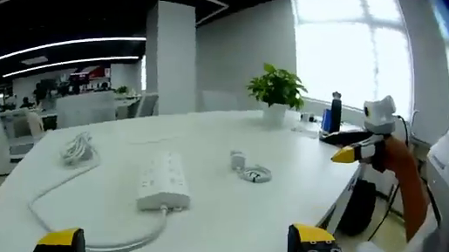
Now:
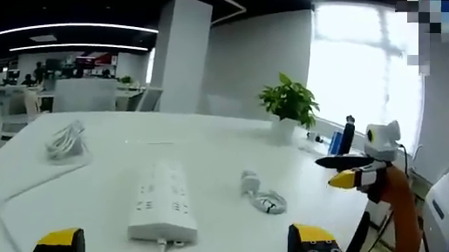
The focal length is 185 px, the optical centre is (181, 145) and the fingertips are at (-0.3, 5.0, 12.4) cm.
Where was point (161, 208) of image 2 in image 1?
[160, 183]
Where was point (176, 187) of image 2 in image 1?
[172, 168]
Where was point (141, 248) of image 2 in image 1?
[147, 215]
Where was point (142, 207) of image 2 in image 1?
[146, 184]
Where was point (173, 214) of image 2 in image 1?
[170, 186]
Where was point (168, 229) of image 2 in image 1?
[168, 198]
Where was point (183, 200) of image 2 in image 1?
[178, 176]
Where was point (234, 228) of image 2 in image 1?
[223, 195]
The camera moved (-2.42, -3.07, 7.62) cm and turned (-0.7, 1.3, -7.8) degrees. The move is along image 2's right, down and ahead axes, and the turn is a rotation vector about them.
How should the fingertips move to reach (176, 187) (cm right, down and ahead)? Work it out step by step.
Match in image 1: (172, 168)
Lens distortion: small
With the camera's turn undone = (172, 168) rotated by (0.7, -1.3, 7.8) degrees = (165, 164)
Parallax in y = 164 − 187 = -23 px
Pixels from centre = 164 − 145 = 19 px
Depth = (focal length × move down − pixels from centre × move ahead) / parallax = (185 × (-3.07) − 19 × 7.62) / (-23) = (-567.95 − 144.78) / (-23) = -712.73 / (-23) = 31.0 cm
Right of the camera ≈ -0.9 cm
Down from the camera ≈ 7.3 cm
Offset = (right, down, depth) − fingertips = (-0.9, 7.3, 31.0) − (-0.3, 5.0, 12.4) = (-0.6, 2.3, 18.6) cm
Would closing now pinch that exact spot? no
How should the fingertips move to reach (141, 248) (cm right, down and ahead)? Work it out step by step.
Match in image 1: (147, 215)
Lens distortion: too large to triangulate
Depth by eye ≈ 20.8 cm
Right of the camera ≈ -5.2 cm
Down from the camera ≈ 13.2 cm
Offset = (right, down, depth) − fingertips = (-5.2, 13.2, 20.8) − (-0.3, 5.0, 12.4) = (-4.9, 8.2, 8.4) cm
Would closing now pinch that exact spot? no
